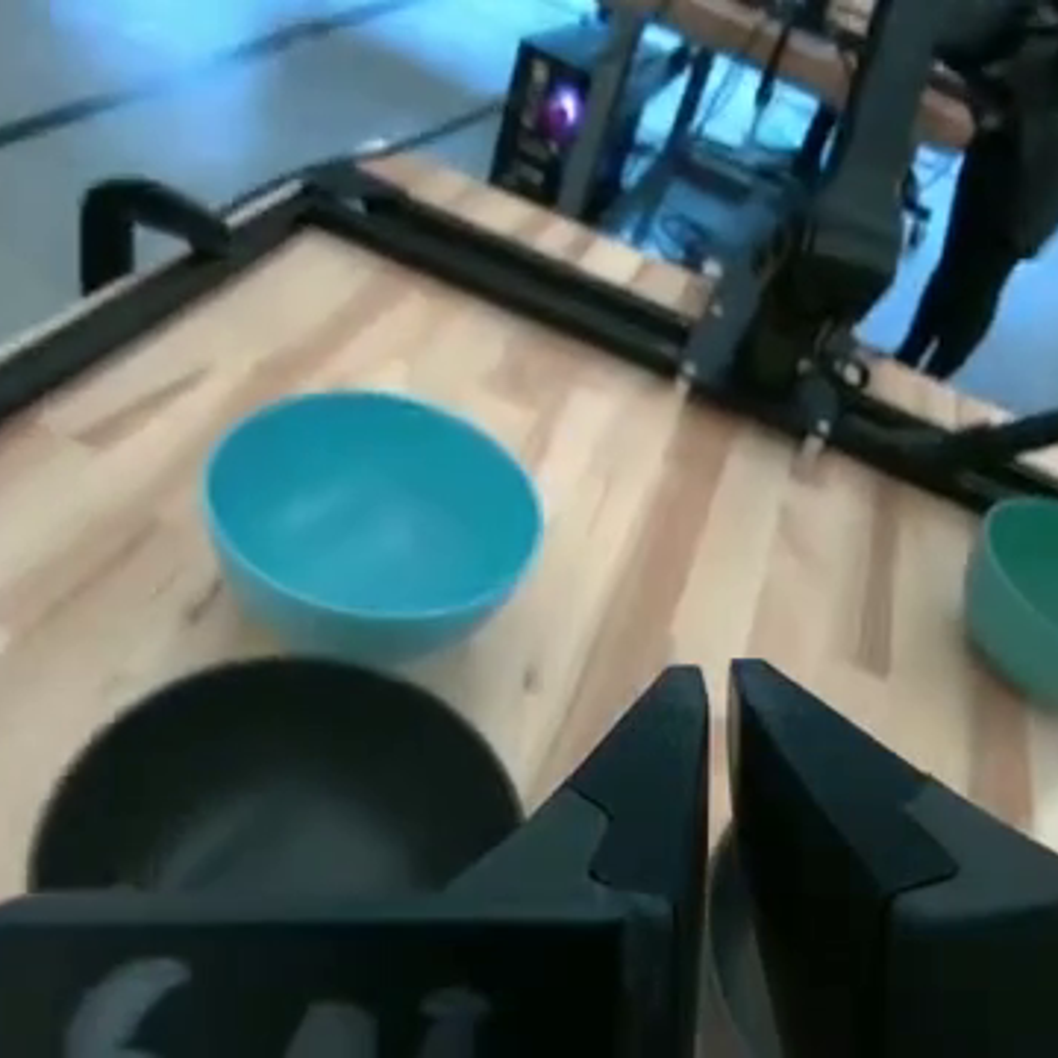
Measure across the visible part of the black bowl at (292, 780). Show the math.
Real size ≈ 14.3 cm
Edges: (70, 770), (513, 789)
Apparent size = √((513 − 70)² + (789 − 770)²) = 443 px
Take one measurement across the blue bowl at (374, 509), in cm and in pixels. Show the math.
Real size ≈ 14.5 cm
Edges: (210, 527), (539, 527)
Apparent size = 539 − 210 = 329 px
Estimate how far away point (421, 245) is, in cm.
72.4
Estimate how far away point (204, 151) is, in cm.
243.9
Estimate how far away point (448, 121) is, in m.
3.06
